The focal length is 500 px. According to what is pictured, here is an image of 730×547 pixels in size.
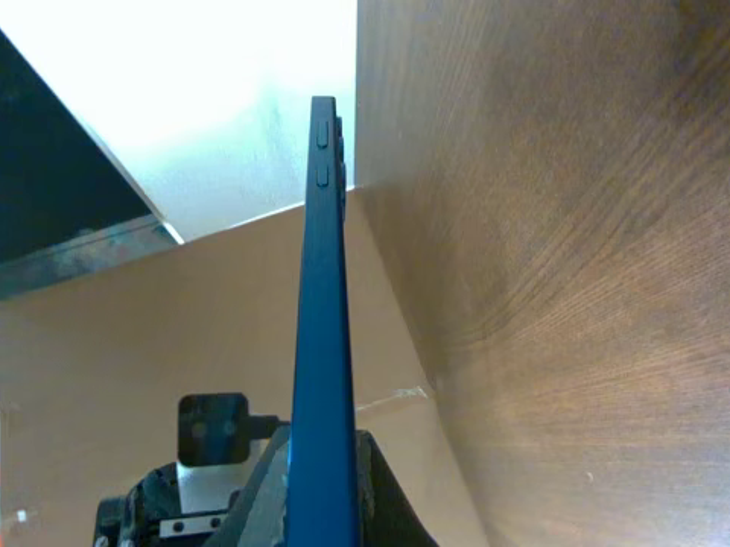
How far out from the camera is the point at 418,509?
803 millimetres

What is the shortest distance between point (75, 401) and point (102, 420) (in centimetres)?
6.8

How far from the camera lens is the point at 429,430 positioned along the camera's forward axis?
2.761 ft

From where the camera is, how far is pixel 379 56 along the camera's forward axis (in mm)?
569

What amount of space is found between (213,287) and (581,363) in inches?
29.12

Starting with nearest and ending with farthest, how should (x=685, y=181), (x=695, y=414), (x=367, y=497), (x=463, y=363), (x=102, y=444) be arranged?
(x=367, y=497), (x=685, y=181), (x=695, y=414), (x=463, y=363), (x=102, y=444)

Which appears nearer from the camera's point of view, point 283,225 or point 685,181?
point 685,181

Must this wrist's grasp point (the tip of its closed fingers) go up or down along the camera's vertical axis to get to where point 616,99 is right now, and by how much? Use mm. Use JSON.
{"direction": "up", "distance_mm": 116}

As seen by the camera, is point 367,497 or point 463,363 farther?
point 463,363

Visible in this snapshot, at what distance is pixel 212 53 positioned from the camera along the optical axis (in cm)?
59.3

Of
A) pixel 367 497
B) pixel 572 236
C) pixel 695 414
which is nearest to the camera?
pixel 367 497

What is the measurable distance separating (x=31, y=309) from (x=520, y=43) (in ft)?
3.398

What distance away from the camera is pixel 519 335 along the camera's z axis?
1.388 feet

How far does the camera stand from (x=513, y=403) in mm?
484

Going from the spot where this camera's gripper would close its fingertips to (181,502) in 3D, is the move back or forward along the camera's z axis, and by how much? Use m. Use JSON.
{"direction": "forward", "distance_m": 0.179}

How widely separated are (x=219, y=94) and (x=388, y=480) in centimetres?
67.6

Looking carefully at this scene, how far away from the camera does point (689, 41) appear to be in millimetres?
192

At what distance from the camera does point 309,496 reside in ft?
0.202

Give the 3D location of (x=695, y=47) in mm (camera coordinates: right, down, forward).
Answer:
(123, -84, 190)

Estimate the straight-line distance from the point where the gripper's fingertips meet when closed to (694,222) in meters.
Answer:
0.196

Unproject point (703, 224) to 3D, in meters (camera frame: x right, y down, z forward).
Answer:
(0.139, -0.020, 0.211)

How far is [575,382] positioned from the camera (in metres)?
0.354

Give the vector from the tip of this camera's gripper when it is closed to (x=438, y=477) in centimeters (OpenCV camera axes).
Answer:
(12.6, 30.1, 72.3)

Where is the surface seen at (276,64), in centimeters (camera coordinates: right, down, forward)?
(-11.7, -27.5, 64.1)

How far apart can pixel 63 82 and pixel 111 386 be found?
21.78 inches

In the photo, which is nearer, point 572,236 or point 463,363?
point 572,236
